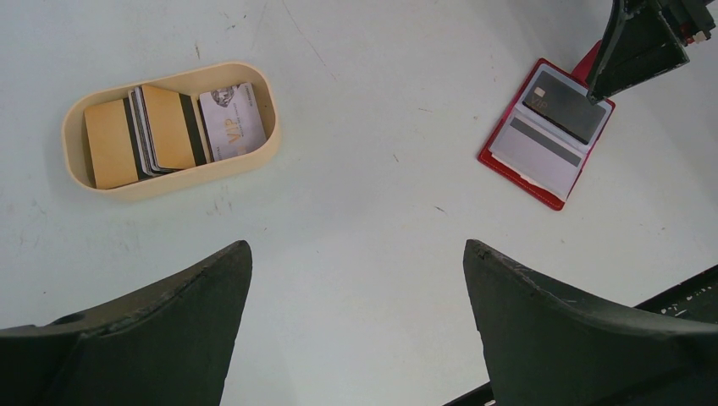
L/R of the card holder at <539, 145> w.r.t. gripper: right
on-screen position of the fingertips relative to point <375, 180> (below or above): below
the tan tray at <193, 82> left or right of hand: left
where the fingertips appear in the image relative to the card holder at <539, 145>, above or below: below
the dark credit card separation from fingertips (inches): 14
